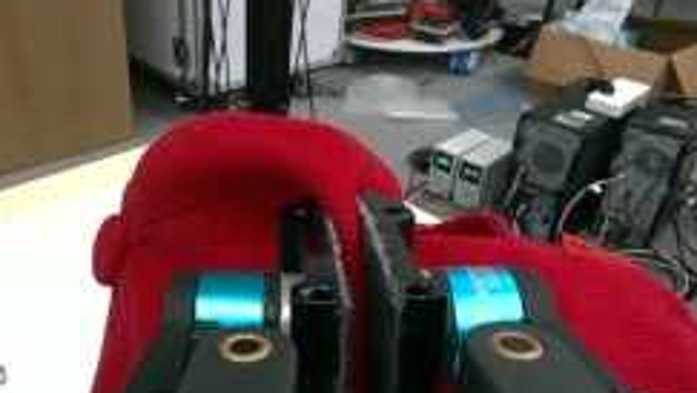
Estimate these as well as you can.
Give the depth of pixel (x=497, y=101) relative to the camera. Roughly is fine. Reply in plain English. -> The scene depth at pixel (x=497, y=101) is 2.7 metres.
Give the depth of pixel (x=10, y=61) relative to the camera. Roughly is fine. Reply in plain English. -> The scene depth at pixel (x=10, y=61) is 1.7 metres.
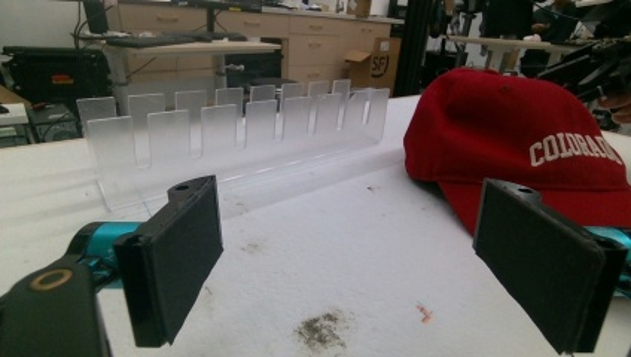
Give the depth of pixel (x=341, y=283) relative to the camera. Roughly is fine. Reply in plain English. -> The scene depth at pixel (x=341, y=283) is 0.2 metres.
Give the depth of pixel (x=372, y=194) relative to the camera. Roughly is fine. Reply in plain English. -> The scene depth at pixel (x=372, y=194) is 0.3 metres.
